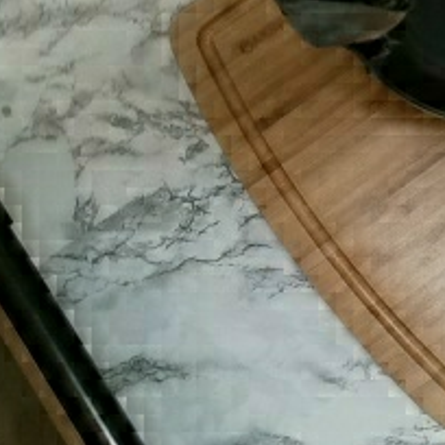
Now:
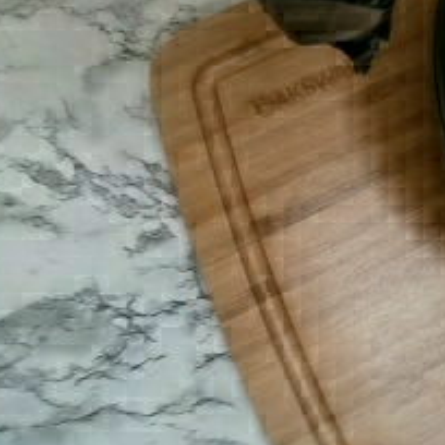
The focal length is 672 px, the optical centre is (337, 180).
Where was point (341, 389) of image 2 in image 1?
[332, 218]
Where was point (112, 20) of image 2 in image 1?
[140, 14]
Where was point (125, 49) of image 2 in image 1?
[152, 31]
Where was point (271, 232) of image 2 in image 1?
[267, 127]
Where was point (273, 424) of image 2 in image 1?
[292, 246]
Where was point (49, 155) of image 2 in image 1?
[119, 108]
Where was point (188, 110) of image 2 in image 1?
[199, 58]
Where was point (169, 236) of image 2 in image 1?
[205, 146]
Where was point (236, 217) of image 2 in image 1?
[243, 122]
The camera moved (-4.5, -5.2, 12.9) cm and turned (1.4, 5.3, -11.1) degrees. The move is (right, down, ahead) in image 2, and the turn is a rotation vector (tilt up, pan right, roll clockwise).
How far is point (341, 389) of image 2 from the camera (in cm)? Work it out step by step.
Match in image 1: (332, 218)
Lens distortion: small
With the camera's turn undone = (332, 218) rotated by (-1.4, -5.3, 11.1) degrees = (261, 227)
Disparity in y = 227 − 389 = -162 px
Pixels from centre = 227 − 180 = 47 px
Depth = (focal length × move down − pixels from centre × move ahead) / disparity = (672 × (-5.2) − 47 × 12.9) / (-162) = (-3494.4 − 606.3) / (-162) = -4100.7 / (-162) = 25.3 cm
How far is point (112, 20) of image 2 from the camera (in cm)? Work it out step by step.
Match in image 1: (140, 14)
Lens distortion: small
With the camera's turn undone = (140, 14) rotated by (-1.4, -5.3, 11.1) degrees = (108, -15)
Disparity in y = -15 − 20 = -35 px
Pixels from centre = -15 − 180 = -195 px
Depth = (focal length × move down − pixels from centre × move ahead) / disparity = (672 × (-5.2) − (-195) × 12.9) / (-35) = (-3494.4 − (-2515.5)) / (-35) = -978.9 / (-35) = 28.0 cm
